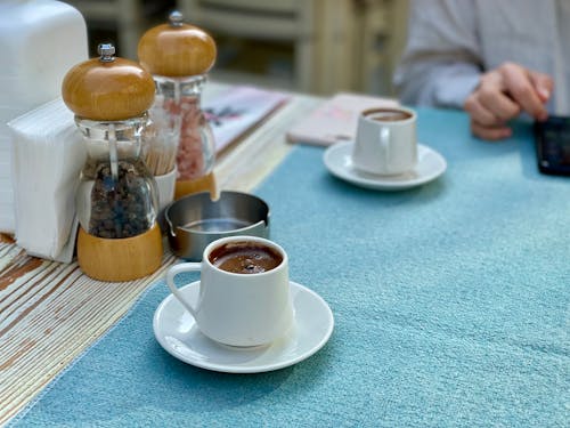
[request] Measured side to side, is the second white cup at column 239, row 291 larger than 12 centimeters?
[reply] No
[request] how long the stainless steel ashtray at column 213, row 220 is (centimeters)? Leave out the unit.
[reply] 8.2
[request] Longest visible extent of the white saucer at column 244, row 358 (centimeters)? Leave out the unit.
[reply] 11.6
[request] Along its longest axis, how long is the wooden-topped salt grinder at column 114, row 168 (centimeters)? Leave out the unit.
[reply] 17.0
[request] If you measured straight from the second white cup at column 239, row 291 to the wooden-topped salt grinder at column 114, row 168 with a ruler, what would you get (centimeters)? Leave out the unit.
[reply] 16.0
